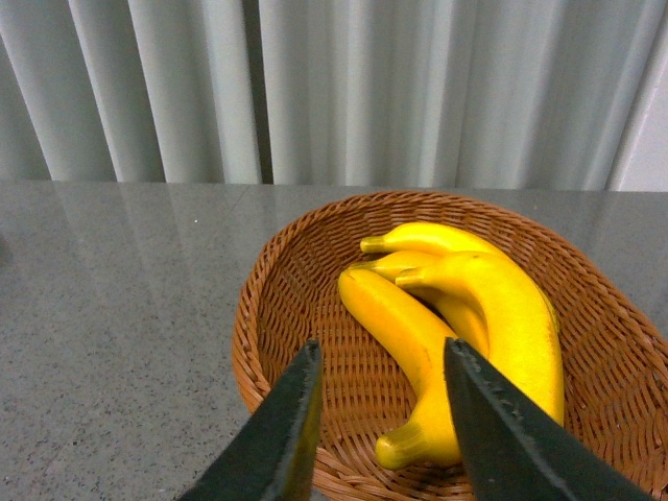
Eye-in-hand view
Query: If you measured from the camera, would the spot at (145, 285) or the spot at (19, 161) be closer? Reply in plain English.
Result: The spot at (145, 285), I think.
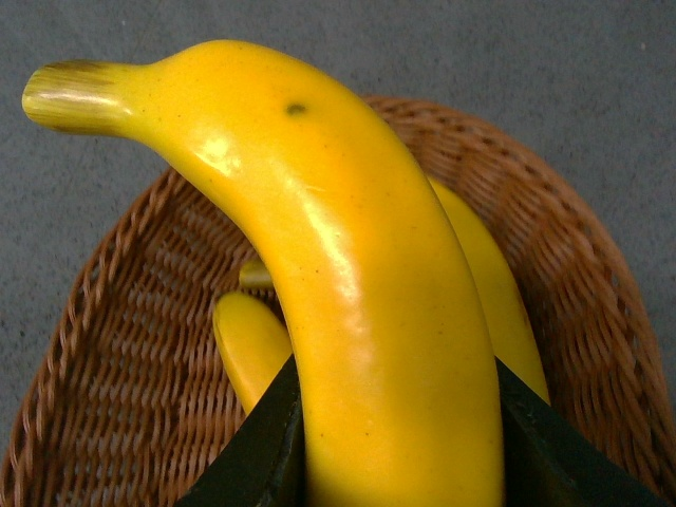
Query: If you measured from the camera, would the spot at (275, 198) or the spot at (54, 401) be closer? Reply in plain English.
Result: The spot at (275, 198), I think.
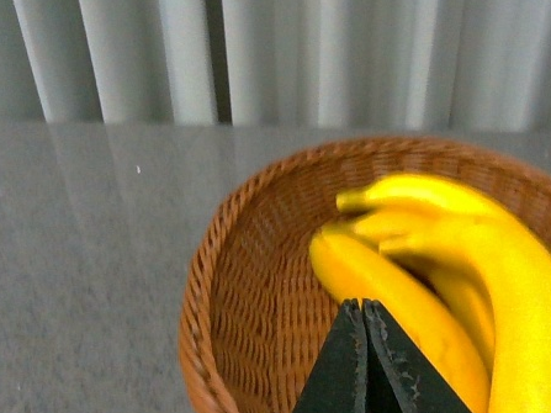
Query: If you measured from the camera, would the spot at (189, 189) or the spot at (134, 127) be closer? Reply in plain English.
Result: The spot at (189, 189), I think.
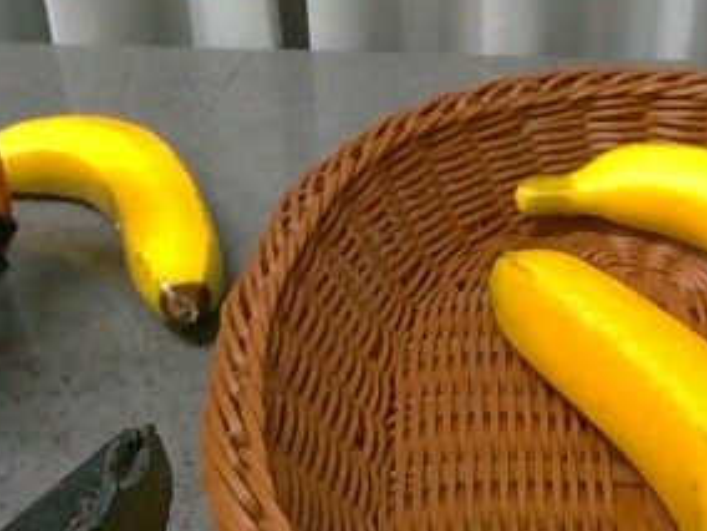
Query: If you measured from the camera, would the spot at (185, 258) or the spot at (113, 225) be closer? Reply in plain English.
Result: The spot at (185, 258), I think.
